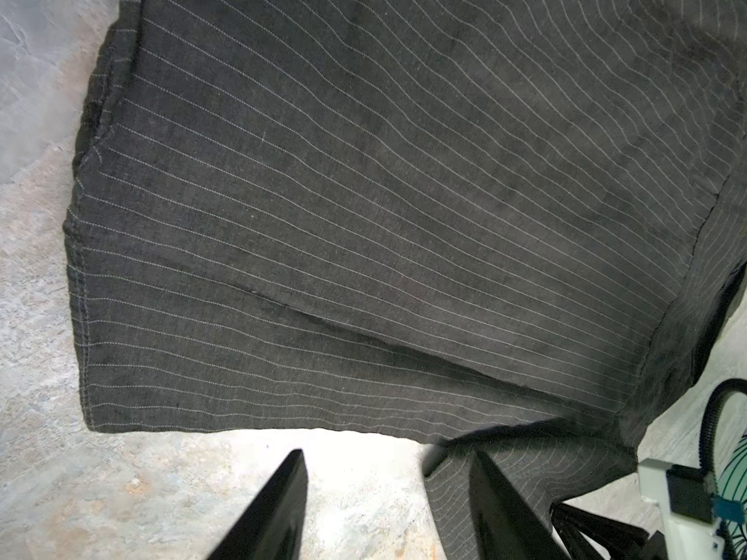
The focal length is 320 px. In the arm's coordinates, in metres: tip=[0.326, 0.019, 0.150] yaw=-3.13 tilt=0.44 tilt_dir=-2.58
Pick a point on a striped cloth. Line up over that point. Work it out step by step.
Striped cloth: pixel (414, 197)
Spot straight below the gripper: (306, 307)
Gap right in the image ≈ 0.081 m
Gap up in the image ≈ 0.068 m
Image right, in the arm's axes = (cos(yaw), sin(yaw)) = (cos(-3.13), sin(-3.13)) = (-1.000, -0.012)
Image up, in the arm's axes = (-sin(yaw), cos(yaw)) = (0.012, -1.000)
Move = gap right · image right + gap up · image up = 0.081 · (-1.000, -0.012) + 0.068 · (0.012, -1.000) = (-0.080, -0.069) m
Goal = tip + move = (0.326, 0.019) + (-0.080, -0.069) = (0.246, -0.050) m
Distance to move = √((-0.080)² + (-0.069)²) = 0.106 m
Already lined up (within 0.02 m)? 0.106 ≥ 0.02, so no
